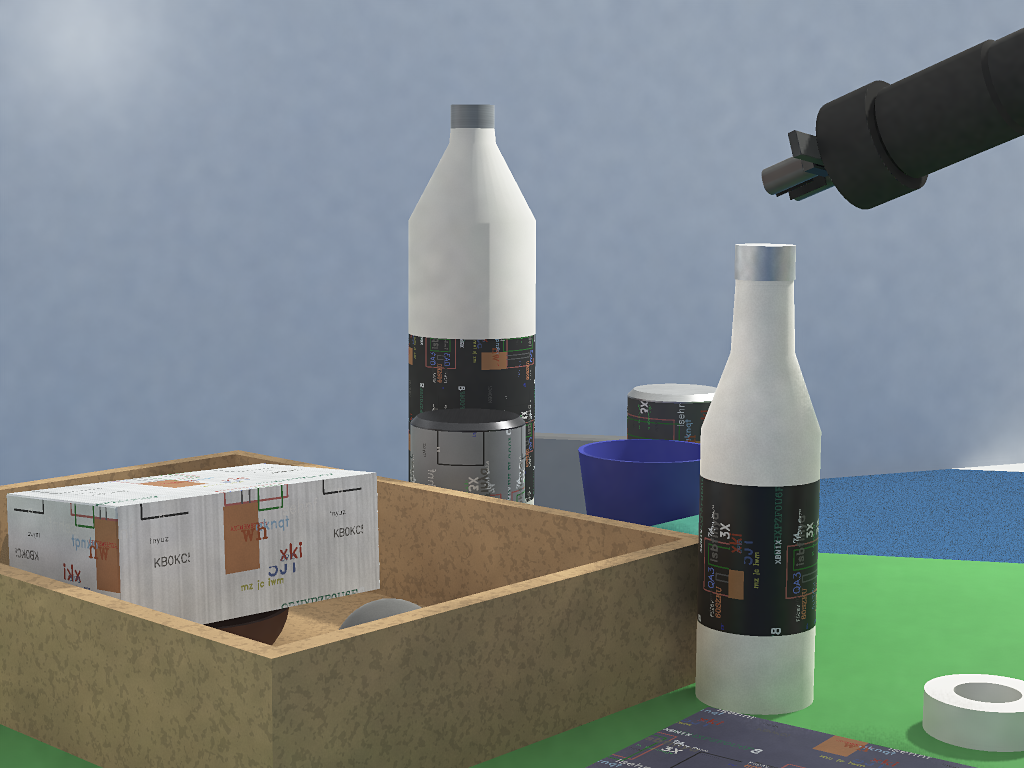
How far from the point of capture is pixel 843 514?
179.80 inches

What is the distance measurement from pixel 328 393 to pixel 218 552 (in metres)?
3.65

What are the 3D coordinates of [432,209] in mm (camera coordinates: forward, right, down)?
(1111, -53, -117)

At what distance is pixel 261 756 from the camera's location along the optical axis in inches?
26.21

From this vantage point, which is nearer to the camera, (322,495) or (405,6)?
(322,495)

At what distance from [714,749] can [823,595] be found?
1.100ft

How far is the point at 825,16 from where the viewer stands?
490.7 cm

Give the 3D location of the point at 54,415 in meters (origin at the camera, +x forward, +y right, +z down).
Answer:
(4.179, -1.152, 0.079)

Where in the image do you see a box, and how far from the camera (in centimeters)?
(206, 538), 81.2 centimeters

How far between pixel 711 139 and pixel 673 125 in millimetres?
131

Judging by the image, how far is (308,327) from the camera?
4408 millimetres

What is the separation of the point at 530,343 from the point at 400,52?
3.40 m

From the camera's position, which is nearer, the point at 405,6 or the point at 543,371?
the point at 405,6

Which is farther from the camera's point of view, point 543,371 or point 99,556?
point 543,371

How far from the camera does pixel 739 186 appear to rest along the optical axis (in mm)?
4863

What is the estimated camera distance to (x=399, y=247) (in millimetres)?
4480

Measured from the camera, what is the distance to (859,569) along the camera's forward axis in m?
1.13

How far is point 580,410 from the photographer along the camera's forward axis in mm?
4749
